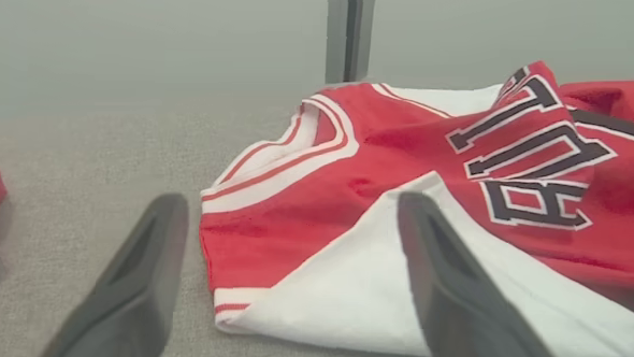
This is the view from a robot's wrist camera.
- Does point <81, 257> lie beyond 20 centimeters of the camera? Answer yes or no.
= yes
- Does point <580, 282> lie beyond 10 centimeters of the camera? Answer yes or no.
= yes
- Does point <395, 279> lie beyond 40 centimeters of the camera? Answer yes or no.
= no
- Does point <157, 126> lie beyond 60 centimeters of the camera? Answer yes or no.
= no
